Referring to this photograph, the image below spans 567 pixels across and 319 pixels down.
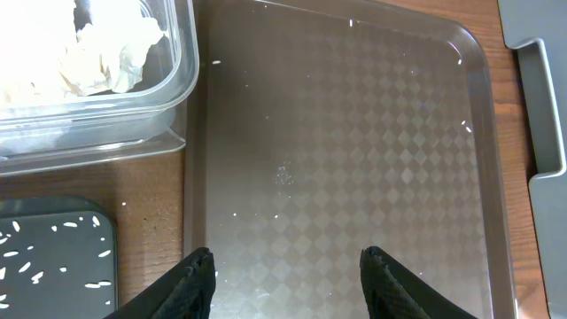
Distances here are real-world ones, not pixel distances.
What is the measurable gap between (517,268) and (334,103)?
0.266 m

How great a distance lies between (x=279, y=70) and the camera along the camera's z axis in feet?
0.788

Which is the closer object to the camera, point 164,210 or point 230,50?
point 164,210

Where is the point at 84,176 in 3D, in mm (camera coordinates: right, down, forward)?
(-130, 11, 185)

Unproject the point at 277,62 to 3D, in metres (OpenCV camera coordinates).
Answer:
(-0.006, -0.082, 0.241)

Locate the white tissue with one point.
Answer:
[101,49]

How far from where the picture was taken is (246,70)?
0.231 meters

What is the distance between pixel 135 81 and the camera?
17.5 cm

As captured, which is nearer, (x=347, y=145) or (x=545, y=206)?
(x=347, y=145)

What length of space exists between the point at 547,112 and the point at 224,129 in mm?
342

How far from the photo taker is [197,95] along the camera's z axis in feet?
0.705

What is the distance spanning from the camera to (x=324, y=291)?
0.227m

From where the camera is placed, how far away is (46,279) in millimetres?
170

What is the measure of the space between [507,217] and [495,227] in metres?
0.032

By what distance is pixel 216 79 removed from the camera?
0.726ft

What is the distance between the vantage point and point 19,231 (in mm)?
169

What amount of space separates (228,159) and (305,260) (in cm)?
9.9

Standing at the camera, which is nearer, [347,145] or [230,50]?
[230,50]
